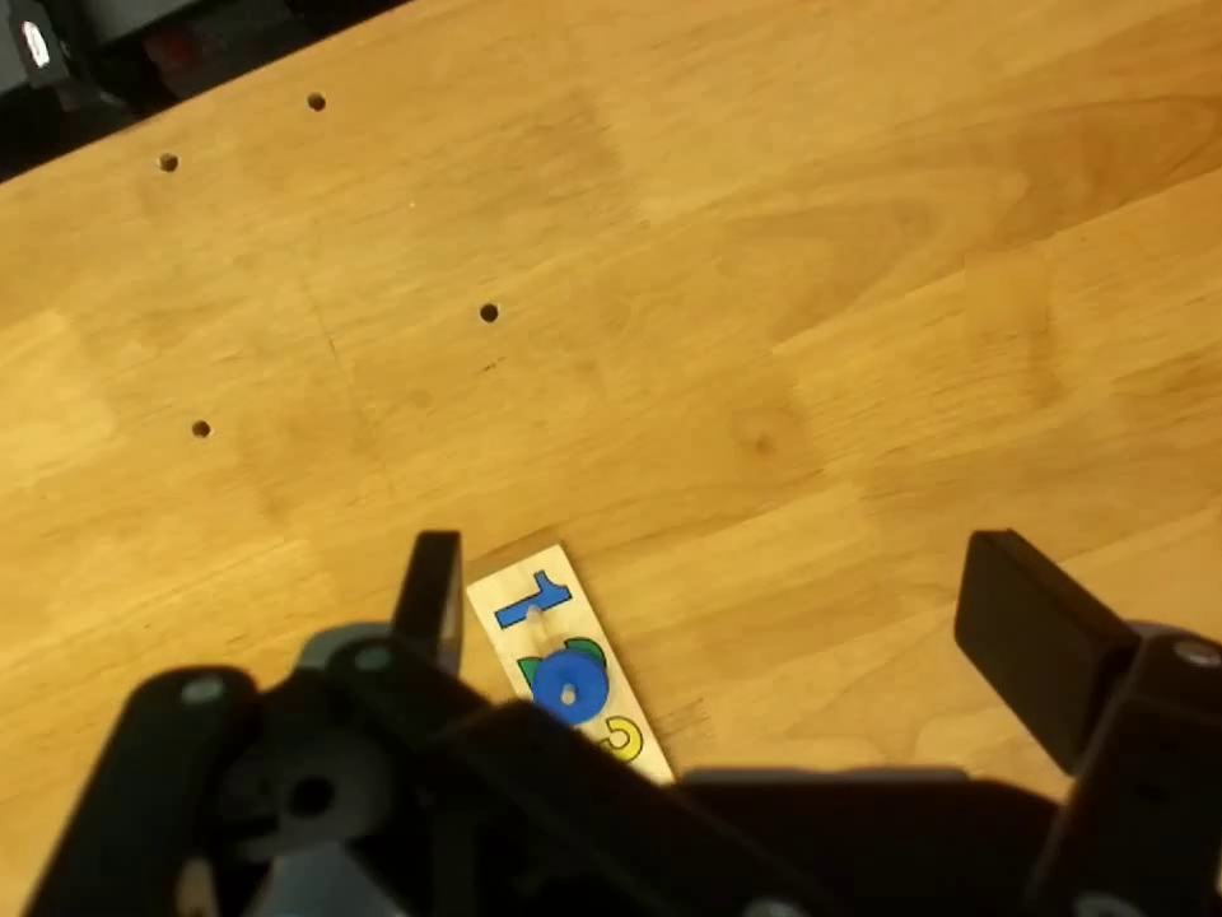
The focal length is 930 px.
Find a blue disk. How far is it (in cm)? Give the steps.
Pixel: (568, 670)
Edges: (541, 663), (602, 707)
Apparent size = sqrt((602 - 541)**2 + (707 - 663)**2) = 75 px
Physical size ~ 3.7 cm
Depth = focal length * physical size / apparent size = 930 * 3.7 / 75 = 45.9 cm
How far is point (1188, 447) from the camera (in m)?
0.442
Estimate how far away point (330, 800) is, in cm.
11.3
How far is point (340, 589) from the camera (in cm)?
48.3
